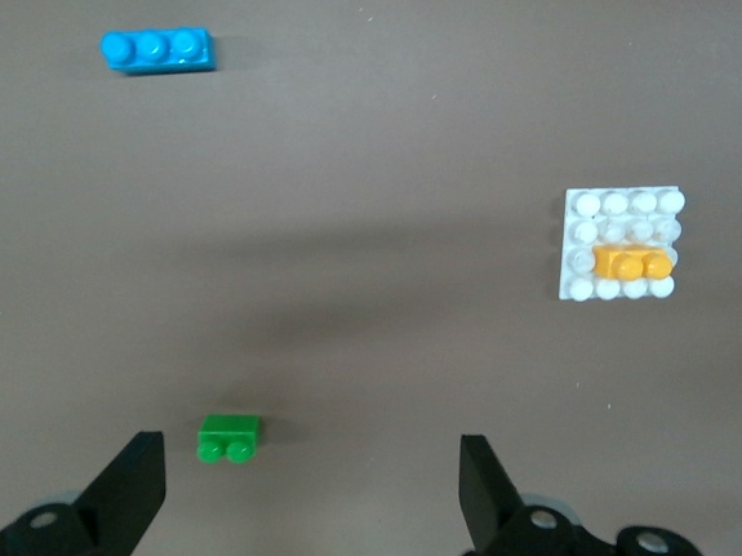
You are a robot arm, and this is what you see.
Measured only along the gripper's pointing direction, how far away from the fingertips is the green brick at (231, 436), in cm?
38.0 centimeters.

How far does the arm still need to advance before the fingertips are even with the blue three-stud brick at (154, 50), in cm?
31.2 centimeters.

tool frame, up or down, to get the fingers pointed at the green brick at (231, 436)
Down.

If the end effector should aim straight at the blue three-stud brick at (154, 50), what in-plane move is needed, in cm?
16.6 centimeters left and 22.4 centimeters up.

